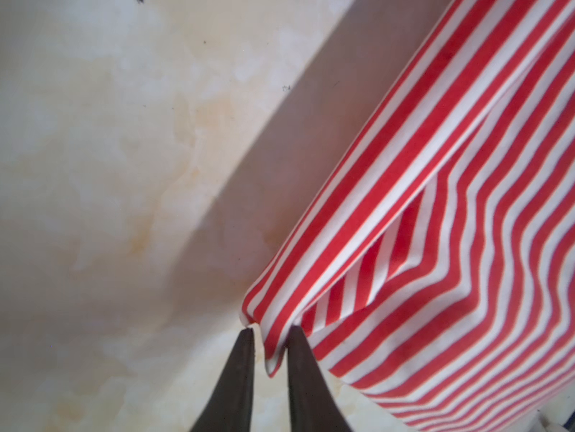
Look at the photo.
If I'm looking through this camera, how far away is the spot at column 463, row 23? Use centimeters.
7.7
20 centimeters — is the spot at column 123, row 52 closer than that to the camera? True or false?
true
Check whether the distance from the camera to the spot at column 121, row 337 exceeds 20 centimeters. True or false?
false
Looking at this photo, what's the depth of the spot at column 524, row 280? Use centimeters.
13.6
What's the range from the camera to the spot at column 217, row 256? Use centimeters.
10.7
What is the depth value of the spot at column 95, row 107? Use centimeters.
8.1
